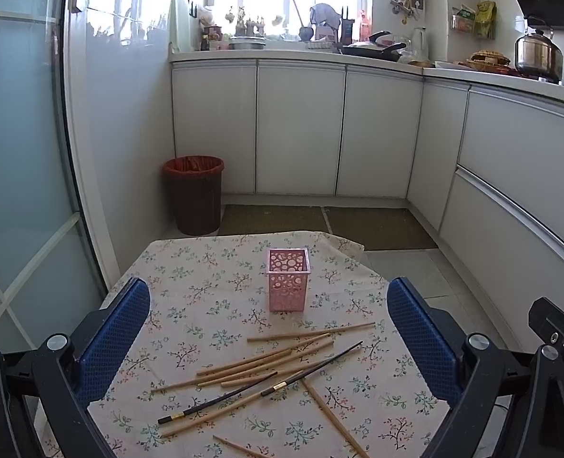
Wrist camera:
The real-world distance between pixel (240, 283) and pixel (70, 109) is approximately 49.3 cm.
The real-world distance between pixel (399, 148) and pixel (217, 9) is approximately 143.5 cm.
The real-world distance between pixel (286, 244) and pixel (276, 68) is approximately 86.0 cm.
The distance from the camera to pixel (158, 425) comes out to 32.7 cm.
Pixel (286, 244) is farther from the camera than pixel (70, 109) by 36.0 cm.
From the lens, pixel (399, 148) is about 136.8 cm away.
The range from the camera to pixel (240, 283) is 62.9 cm.
